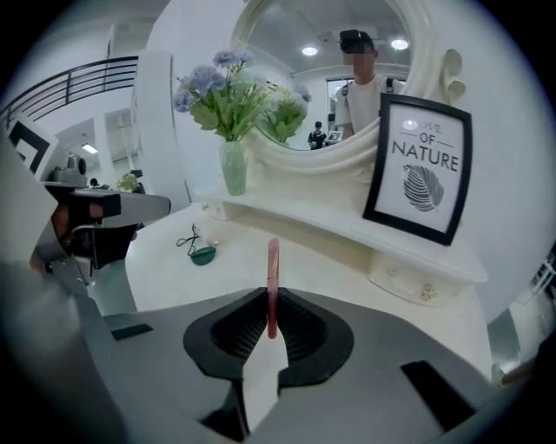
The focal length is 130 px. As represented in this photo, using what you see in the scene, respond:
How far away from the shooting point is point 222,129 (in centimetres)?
23.8

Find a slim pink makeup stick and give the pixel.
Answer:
(271, 277)

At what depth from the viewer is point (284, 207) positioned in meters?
0.24

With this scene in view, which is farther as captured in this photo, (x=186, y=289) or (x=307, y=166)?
(x=307, y=166)

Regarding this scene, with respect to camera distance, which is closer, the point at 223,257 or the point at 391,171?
the point at 391,171

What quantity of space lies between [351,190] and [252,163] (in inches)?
11.17

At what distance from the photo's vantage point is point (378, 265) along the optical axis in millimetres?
167

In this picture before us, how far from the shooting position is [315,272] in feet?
0.71

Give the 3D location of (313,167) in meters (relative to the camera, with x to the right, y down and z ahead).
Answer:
(0.078, -0.119, 0.261)

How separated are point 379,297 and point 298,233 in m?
0.21

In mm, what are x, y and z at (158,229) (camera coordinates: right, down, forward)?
(-424, 20, 380)

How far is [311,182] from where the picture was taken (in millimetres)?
289

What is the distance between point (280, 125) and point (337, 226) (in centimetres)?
33.9

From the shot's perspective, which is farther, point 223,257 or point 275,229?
point 275,229

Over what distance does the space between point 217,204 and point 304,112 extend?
0.40 metres

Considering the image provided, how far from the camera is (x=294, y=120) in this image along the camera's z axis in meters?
0.35

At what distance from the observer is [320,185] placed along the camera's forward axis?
0.28 meters

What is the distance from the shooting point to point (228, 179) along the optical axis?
287 millimetres
